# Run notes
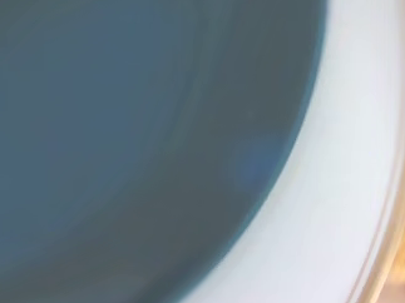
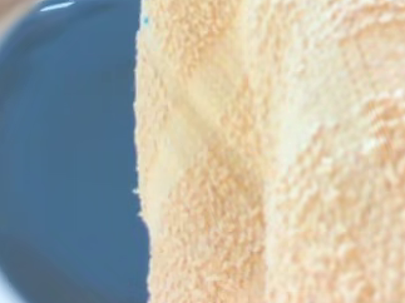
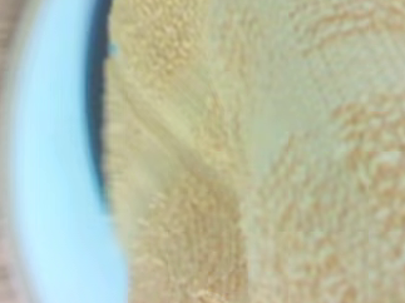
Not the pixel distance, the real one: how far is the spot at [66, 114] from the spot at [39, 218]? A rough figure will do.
0.04 metres
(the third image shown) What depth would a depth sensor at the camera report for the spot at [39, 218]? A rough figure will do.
0.25 metres
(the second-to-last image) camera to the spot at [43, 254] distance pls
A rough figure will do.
0.41 metres
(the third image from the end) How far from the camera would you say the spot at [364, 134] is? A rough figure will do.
0.19 metres
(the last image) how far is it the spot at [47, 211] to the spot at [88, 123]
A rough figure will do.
0.03 metres
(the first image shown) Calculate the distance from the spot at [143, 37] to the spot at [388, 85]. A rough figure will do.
0.07 metres
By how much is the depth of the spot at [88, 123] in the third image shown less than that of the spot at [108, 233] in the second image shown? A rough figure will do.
0.15 metres
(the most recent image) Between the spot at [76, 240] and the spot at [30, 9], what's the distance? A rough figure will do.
0.08 metres
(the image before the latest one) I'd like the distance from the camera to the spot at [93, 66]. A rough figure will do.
0.42 metres
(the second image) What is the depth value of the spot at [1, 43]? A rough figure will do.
0.42 metres
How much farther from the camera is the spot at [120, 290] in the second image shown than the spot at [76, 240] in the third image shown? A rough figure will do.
0.15 metres
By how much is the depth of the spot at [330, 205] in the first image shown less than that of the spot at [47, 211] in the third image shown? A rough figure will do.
0.06 metres
